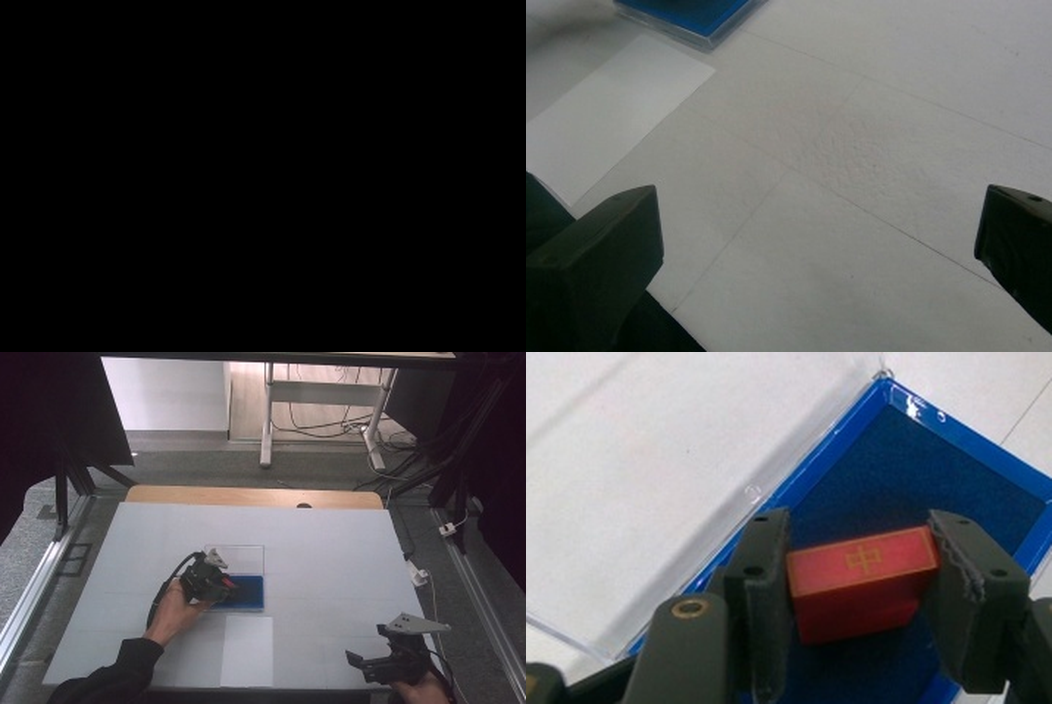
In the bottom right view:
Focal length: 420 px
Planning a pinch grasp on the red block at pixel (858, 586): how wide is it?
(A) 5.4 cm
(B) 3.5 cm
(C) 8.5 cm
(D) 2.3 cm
B
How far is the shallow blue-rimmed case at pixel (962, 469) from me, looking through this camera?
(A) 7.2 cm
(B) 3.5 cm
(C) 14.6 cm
C
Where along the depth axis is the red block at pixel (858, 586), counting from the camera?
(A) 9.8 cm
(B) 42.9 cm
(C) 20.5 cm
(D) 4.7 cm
A
